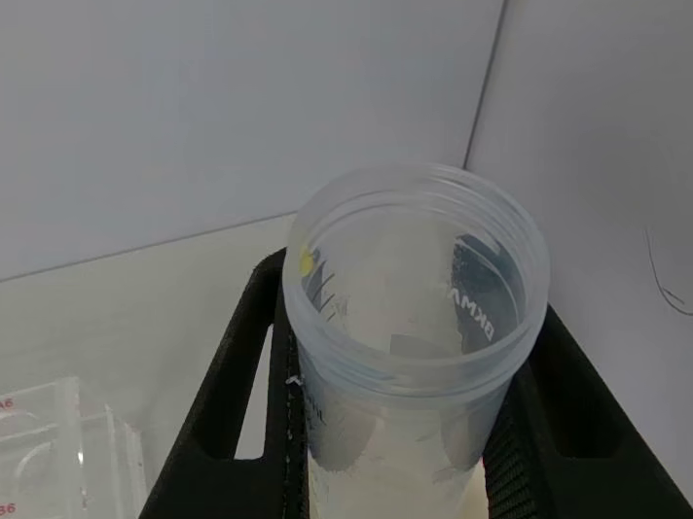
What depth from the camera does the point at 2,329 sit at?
0.306 m

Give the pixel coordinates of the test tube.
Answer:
(416,324)

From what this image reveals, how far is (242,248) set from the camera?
0.329 meters

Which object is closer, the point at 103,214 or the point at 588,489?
the point at 588,489

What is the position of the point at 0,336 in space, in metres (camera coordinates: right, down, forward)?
(-0.169, 0.038, 0.304)

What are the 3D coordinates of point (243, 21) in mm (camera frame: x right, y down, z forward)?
(-38, -86, 235)

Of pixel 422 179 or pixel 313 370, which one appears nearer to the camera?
pixel 313 370

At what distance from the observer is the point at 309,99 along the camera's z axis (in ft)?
0.900

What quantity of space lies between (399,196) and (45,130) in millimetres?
165

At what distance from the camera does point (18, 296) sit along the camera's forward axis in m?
0.315

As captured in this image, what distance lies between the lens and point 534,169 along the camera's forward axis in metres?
0.275

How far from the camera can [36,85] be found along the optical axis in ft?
0.761

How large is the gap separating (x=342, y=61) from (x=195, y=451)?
19.2 centimetres

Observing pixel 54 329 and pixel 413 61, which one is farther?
pixel 54 329

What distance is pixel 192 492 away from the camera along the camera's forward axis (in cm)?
10.3

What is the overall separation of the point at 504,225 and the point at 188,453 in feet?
0.281

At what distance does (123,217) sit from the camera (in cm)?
30.5

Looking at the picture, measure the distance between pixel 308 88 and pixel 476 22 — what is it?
7.4 cm
